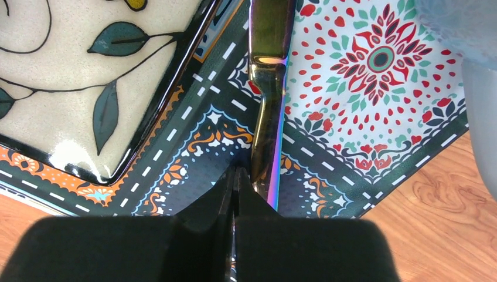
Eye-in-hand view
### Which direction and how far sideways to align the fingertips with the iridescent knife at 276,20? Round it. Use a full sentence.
The side offset from the fingertips to the iridescent knife at 276,20 works out to 2 cm right.

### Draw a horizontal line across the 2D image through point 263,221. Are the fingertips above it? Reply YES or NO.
YES.

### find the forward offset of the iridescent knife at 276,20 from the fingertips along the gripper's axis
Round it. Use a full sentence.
In the pointing direction, the distance still to close between the jaws and the iridescent knife at 276,20 is 3 cm.

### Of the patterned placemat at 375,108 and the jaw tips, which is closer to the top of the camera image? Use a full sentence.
The patterned placemat at 375,108 is closer to the top edge than the jaw tips.

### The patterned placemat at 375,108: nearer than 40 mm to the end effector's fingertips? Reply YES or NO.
NO

